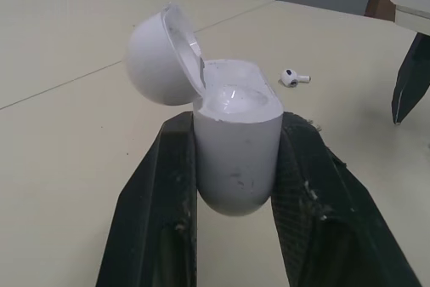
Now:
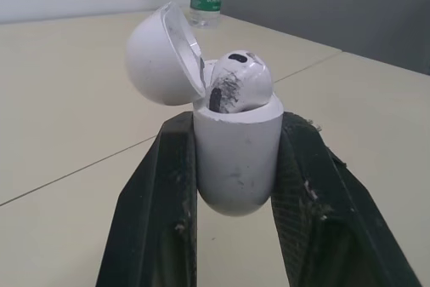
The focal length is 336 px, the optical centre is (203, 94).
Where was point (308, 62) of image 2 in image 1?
[239, 11]
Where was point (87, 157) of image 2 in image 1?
out of view
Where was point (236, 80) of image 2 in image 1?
moved
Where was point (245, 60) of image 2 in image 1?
moved
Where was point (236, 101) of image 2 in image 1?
moved
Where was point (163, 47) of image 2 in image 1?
moved
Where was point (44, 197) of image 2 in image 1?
out of view
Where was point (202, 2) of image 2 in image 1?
out of view
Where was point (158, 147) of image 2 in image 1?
on the gripper
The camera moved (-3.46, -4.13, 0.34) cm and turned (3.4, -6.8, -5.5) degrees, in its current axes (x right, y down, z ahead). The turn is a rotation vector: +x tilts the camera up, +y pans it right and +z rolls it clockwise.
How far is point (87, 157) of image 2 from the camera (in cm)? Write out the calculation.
Match in image 1: out of view, so can't triangulate
Estimated depth ≈ 26.3 cm
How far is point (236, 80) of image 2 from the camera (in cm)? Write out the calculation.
Match in image 1: it moved, so can't triangulate
Estimated depth ≈ 6.9 cm
